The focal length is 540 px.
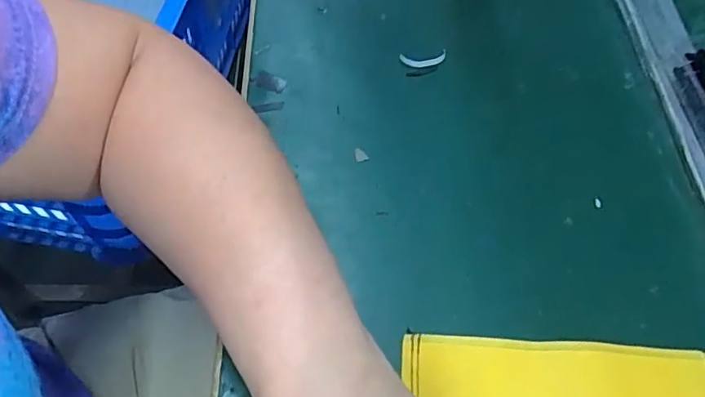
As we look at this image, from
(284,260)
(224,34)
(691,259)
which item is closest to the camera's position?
(284,260)

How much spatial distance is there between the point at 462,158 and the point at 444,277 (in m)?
0.087

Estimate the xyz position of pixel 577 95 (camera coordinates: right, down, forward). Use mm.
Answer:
(165, -75, 398)

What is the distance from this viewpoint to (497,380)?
0.284 metres

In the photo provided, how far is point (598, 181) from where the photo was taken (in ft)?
1.171

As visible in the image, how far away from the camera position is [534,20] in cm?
42.9

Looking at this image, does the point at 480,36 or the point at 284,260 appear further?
the point at 480,36

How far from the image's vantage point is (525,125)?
0.381 m

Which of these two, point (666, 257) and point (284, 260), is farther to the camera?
point (666, 257)

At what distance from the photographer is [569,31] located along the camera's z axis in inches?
16.91

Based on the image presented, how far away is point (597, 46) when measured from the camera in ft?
1.394

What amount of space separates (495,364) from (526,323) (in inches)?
1.21

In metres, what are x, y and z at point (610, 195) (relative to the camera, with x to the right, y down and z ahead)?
(0.168, -0.002, 0.352)

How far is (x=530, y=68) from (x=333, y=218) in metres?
0.197

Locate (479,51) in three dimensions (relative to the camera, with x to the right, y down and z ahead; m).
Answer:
(0.095, -0.109, 0.403)

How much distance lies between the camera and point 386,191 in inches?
13.37

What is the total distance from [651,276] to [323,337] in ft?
0.730

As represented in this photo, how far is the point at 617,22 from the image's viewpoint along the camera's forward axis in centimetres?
43.6

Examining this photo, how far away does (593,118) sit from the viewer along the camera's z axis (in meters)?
0.388

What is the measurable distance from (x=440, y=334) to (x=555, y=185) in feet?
0.430

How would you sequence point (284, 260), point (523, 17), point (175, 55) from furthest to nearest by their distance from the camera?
point (523, 17)
point (175, 55)
point (284, 260)

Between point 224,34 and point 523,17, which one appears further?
point 224,34

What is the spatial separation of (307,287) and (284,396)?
0.141ft
